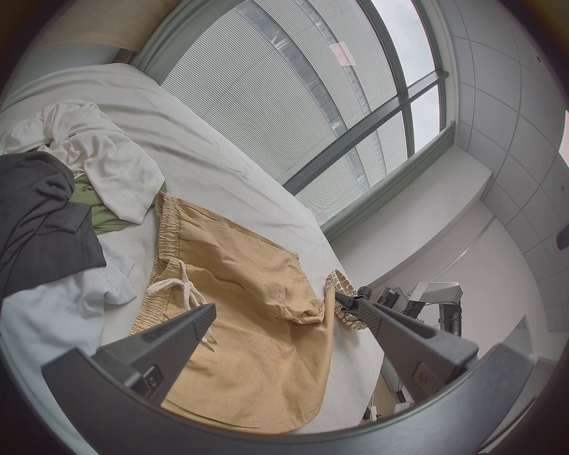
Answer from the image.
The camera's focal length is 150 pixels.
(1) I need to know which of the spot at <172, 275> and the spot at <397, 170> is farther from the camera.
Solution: spot at <397, 170>
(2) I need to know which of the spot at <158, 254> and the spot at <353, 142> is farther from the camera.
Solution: spot at <353, 142>
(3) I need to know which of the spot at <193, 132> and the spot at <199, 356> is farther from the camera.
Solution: spot at <193, 132>
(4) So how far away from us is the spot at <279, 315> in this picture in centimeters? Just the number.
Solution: 25.8
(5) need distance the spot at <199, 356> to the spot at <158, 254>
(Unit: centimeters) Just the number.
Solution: 14.6
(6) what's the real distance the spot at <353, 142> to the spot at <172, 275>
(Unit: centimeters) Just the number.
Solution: 157.0
